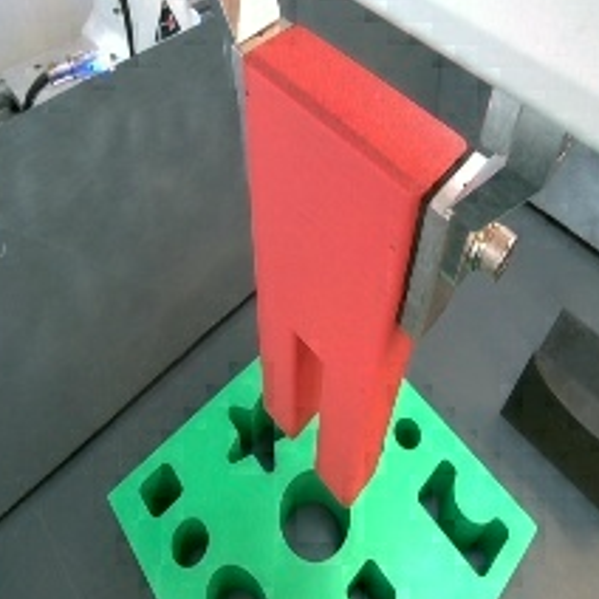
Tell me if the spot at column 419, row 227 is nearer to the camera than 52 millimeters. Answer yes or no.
no
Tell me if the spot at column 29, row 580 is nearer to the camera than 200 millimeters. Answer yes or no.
no
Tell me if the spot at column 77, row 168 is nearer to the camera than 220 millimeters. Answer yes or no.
no
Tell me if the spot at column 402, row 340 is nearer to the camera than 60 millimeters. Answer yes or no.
no
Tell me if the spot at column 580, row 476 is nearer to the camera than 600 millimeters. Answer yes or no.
yes
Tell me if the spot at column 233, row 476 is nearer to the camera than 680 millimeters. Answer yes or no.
yes
